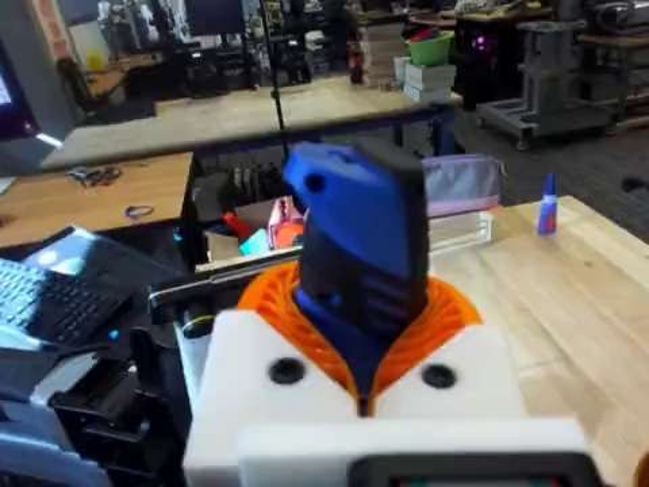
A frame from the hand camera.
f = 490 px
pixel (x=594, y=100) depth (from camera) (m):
4.5
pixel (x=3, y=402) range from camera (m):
0.4
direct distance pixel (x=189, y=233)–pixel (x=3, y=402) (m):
1.2
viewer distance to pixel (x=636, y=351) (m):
0.6
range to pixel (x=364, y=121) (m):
2.4
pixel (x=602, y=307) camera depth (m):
0.7
